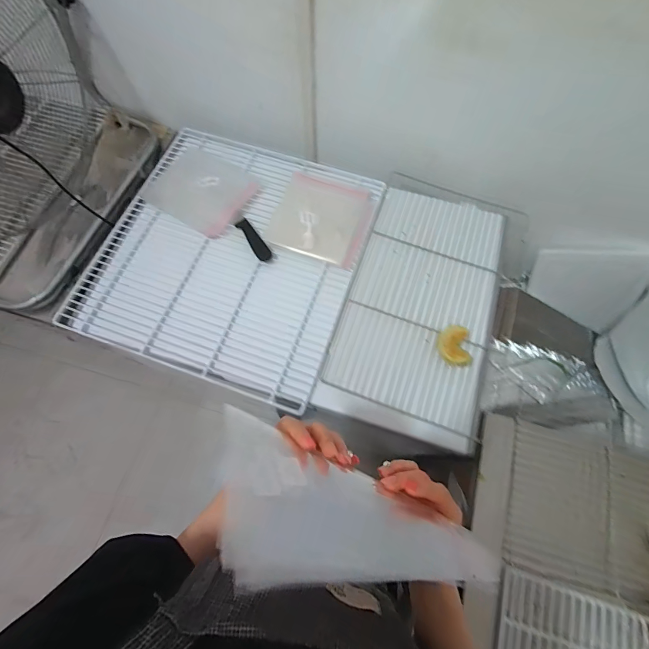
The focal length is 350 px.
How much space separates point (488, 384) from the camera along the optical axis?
113.3 cm

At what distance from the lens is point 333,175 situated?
2.663 ft

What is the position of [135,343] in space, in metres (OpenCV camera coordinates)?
(-0.353, 0.035, 0.649)

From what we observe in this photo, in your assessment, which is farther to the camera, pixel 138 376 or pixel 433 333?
pixel 138 376

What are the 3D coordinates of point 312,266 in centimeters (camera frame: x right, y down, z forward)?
(-2.4, -12.0, 72.3)

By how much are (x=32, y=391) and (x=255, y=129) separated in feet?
4.301

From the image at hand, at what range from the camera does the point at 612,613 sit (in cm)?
54.2

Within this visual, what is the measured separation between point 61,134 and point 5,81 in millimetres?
220

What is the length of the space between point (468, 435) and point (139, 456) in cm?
125.9

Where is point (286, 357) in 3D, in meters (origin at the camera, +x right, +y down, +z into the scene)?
(-0.071, 0.063, 0.654)

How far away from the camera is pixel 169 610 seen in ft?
0.796

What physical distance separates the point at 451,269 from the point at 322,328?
0.983 ft

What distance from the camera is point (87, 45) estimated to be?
761 millimetres

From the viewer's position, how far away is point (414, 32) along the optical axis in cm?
56.3

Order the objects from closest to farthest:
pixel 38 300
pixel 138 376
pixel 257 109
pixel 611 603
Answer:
pixel 611 603, pixel 38 300, pixel 257 109, pixel 138 376

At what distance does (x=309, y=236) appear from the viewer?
0.739 meters

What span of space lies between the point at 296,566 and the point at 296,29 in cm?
78.9

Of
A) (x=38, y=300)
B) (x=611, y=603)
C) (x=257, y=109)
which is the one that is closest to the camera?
(x=611, y=603)

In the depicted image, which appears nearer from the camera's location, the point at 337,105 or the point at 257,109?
the point at 337,105

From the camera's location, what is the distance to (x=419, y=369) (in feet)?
2.143

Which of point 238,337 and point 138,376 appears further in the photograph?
point 138,376

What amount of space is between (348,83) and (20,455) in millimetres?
1639

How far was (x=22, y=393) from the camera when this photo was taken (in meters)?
1.346
